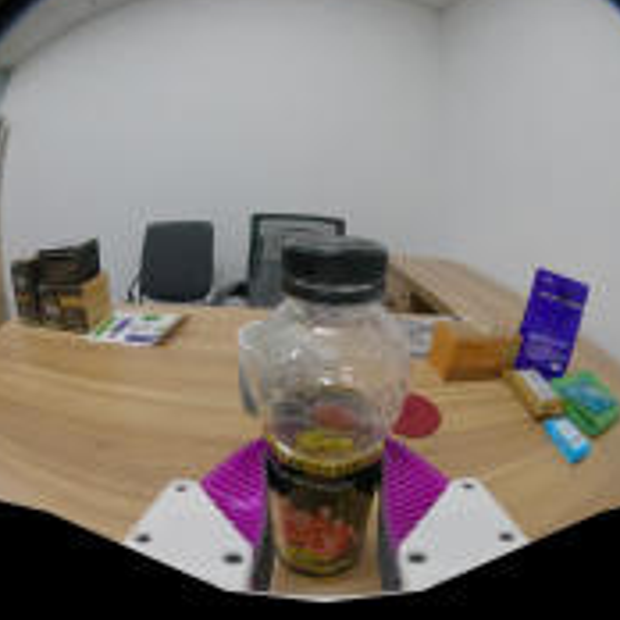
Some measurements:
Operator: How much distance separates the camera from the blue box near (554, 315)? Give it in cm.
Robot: 43.9
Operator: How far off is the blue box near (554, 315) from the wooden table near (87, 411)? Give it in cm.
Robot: 75.3
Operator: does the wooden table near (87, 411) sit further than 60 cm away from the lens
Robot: no
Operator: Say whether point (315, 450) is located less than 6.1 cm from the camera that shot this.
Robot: no
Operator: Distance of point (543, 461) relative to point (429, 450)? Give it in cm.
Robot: 16.5
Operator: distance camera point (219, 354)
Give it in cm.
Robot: 47.8
